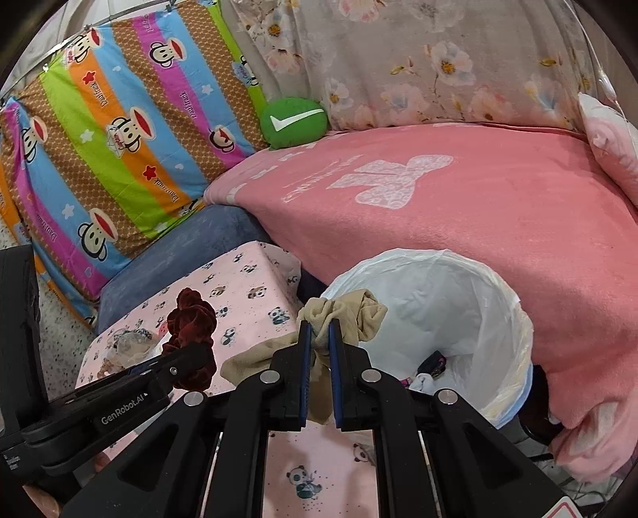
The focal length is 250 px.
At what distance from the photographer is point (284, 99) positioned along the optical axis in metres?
1.120

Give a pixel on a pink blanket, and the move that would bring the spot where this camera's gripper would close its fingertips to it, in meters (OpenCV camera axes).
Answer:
(498, 222), offset (0.252, -0.101, 0.154)

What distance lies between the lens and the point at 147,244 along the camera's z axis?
36.73 inches

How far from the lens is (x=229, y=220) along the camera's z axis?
2.719ft

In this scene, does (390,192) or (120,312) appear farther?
(120,312)

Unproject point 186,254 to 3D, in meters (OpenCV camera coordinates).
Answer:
(-0.455, -0.048, 0.751)

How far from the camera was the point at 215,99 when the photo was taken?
0.925 m

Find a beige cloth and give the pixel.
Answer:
(342, 314)

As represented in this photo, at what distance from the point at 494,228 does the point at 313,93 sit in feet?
3.988

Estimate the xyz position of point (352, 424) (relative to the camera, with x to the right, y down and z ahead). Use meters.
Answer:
(0.009, 0.047, 0.063)

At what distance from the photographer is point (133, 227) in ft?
2.811

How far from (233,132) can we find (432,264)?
46.29 inches

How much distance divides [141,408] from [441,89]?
41.19 inches

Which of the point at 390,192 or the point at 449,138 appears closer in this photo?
the point at 390,192

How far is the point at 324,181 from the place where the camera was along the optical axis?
58.6 cm

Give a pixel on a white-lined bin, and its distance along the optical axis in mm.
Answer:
(458, 302), 325 mm

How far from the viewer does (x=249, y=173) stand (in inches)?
38.32

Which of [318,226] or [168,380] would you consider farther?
[318,226]

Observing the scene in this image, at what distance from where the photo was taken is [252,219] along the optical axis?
0.863m

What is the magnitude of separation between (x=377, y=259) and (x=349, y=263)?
0.541 ft
